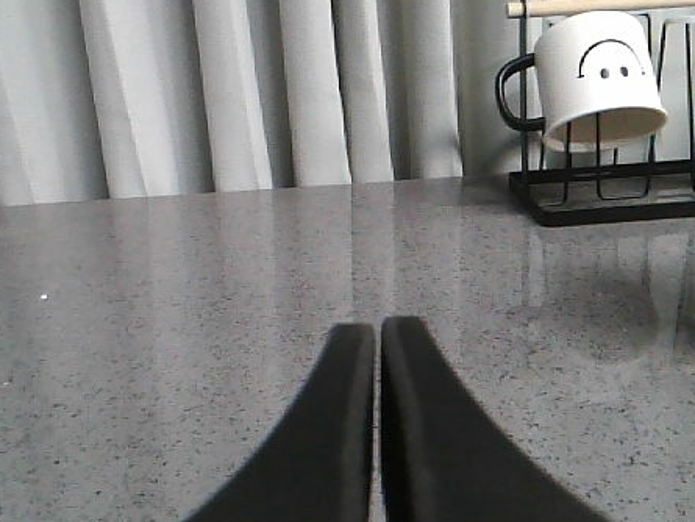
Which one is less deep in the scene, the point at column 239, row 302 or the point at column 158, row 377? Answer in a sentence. From the camera's viewpoint, the closer of the point at column 239, row 302 and the point at column 158, row 377 is the point at column 158, row 377.
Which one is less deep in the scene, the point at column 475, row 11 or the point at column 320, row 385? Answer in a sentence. From the camera's viewpoint, the closer of the point at column 475, row 11 and the point at column 320, row 385 is the point at column 320, row 385.
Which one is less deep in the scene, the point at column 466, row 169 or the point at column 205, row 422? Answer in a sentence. From the camera's viewpoint, the closer of the point at column 466, row 169 and the point at column 205, row 422 is the point at column 205, row 422.
